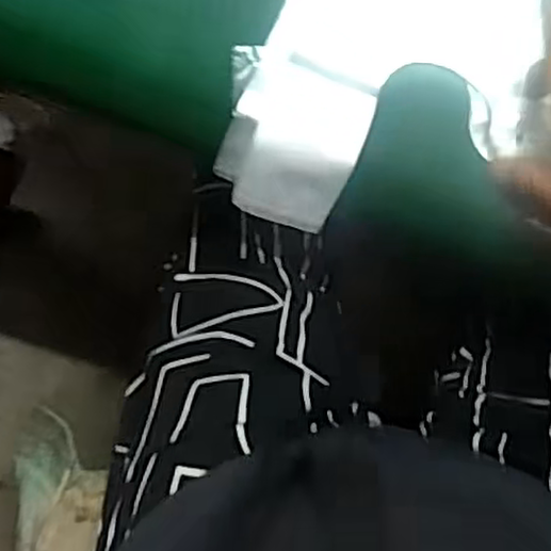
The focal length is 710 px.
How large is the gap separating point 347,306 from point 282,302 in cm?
7.6

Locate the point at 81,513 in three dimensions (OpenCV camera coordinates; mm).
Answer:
(-130, 162, 596)

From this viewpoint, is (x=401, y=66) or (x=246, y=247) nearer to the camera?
(x=401, y=66)

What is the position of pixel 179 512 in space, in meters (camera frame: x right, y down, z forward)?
(-0.050, 0.134, 0.478)

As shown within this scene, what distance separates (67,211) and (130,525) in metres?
0.621

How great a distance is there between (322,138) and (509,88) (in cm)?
11.7

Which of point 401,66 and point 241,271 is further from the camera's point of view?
point 241,271

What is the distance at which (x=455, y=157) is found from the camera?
411 millimetres

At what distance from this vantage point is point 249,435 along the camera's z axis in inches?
19.81

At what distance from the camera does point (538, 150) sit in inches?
15.43

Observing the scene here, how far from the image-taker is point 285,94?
0.398m

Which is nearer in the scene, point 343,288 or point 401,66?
point 401,66

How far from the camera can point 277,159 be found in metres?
0.409

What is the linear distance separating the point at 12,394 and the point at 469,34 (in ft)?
2.910

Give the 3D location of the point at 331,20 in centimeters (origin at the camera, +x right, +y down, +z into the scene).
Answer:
(3.1, -14.7, 39.8)

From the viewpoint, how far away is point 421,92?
403 mm

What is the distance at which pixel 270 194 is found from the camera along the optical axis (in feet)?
1.390

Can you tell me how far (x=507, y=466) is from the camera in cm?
51.0

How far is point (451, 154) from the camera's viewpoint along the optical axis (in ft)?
1.350

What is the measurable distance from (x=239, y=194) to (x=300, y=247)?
0.134 meters

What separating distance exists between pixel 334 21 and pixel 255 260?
0.197m
